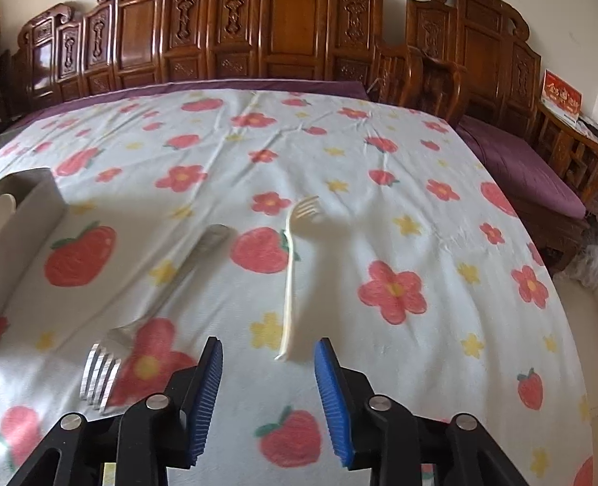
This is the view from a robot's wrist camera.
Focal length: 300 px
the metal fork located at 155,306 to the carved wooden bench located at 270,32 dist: 119.4 cm
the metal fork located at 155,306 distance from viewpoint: 18.6 cm
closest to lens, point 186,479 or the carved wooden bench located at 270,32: point 186,479
